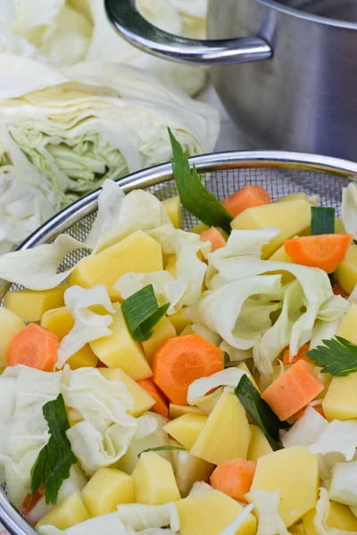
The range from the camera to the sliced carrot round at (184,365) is four hundred nineteen millimetres.
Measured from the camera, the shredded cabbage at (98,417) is four hundred five millimetres away.
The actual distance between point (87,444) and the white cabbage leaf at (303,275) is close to one hundred twenty millimetres.
